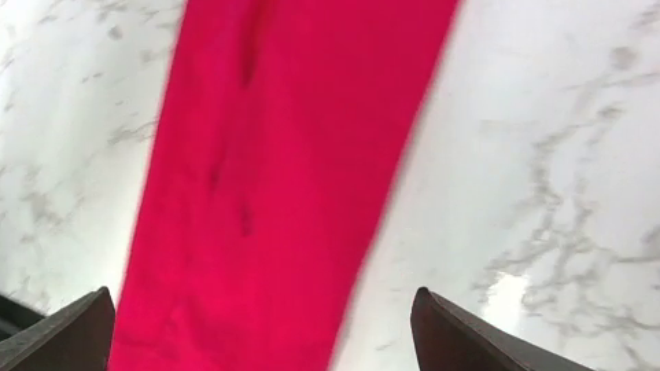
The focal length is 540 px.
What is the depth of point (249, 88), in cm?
34.8
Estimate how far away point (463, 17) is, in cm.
31.7
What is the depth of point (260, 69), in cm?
34.4
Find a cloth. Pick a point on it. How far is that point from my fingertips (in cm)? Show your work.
Where the fingertips would meet: at (259, 305), depth ≈ 14.9 cm
Cloth: at (321, 2), depth ≈ 33.5 cm
Ahead = object depth − fingertip depth = 33.5 − 14.9 = 18.6 cm
Right of the fingertips ≈ 3.7 cm
Down from the fingertips ≈ -16.4 cm
Total distance = √(ahead² + right² + down²) = √(18.6² + 3.7² + (-16.4)²) = 25.1 cm
